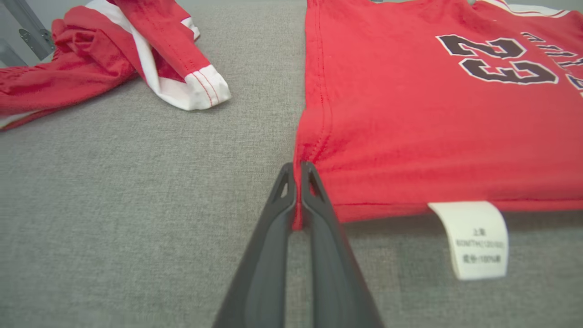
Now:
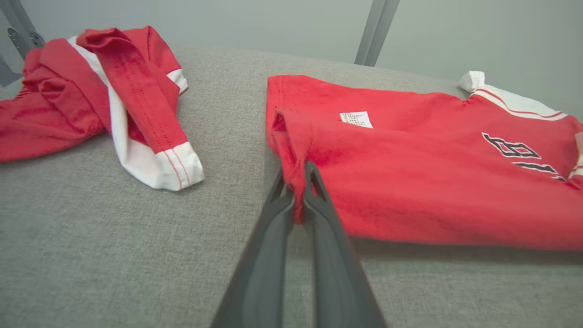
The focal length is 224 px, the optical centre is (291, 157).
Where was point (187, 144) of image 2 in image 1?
[211, 66]
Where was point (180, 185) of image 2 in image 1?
[211, 102]
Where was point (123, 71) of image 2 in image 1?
[142, 14]
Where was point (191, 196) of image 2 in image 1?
[222, 113]
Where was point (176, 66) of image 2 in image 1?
[187, 15]
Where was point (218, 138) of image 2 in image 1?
[236, 69]
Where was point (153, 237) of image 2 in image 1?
[195, 145]
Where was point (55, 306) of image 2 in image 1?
[122, 201]
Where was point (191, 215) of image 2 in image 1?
[224, 127]
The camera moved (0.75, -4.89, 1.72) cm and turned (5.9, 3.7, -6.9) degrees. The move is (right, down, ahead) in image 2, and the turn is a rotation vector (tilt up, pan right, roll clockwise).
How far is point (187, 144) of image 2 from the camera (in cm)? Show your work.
In image 1: (211, 66)
Lens distortion: small
With the camera's turn undone = (211, 66) rotated by (-5.9, -3.7, 6.9) degrees = (208, 81)
Shift in y = 81 - 144 = -63 px
Pixels from centre = 81 - 157 = -76 px
Depth = (focal length * move down - pixels from centre * move ahead) / shift = (224 * (-4.89) - (-76) * 1.72) / (-63) = (-1095.36 - (-130.72)) / (-63) = -964.64 / (-63) = 15.3 cm
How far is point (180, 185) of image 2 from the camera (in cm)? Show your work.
In image 1: (211, 102)
Lens distortion: small
With the camera's turn undone = (211, 102) rotated by (-5.9, -3.7, 6.9) degrees = (202, 115)
Shift in y = 115 - 185 = -70 px
Pixels from centre = 115 - 157 = -42 px
Depth = (focal length * move down - pixels from centre * move ahead) / shift = (224 * (-4.89) - (-42) * 1.72) / (-70) = (-1095.36 - (-72.24)) / (-70) = -1023.12 / (-70) = 14.6 cm
